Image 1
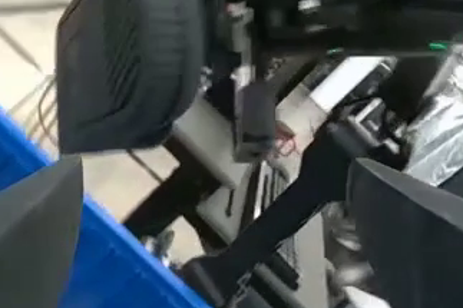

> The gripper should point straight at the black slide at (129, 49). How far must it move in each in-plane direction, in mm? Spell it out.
Twenty-nine millimetres left; nine millimetres up.
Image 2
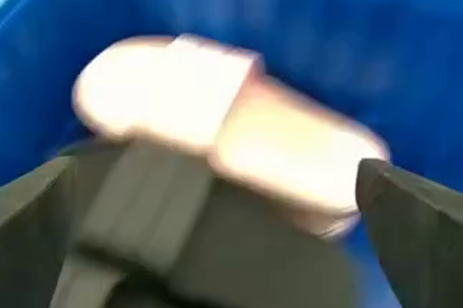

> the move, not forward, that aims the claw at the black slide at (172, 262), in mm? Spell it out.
Thirteen millimetres left; one hundred fifty-one millimetres down.
